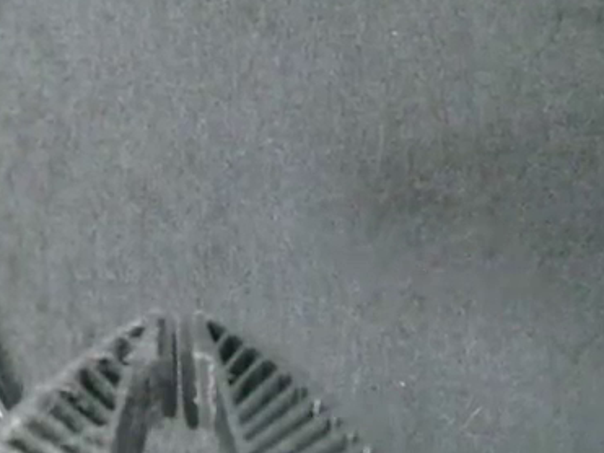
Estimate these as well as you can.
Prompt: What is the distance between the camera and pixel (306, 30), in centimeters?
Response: About 19 cm

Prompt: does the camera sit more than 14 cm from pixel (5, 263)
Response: Yes

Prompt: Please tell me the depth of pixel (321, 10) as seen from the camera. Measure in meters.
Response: About 0.19 m

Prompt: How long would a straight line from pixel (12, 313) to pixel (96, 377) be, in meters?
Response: About 0.09 m

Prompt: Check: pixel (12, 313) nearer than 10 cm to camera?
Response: No

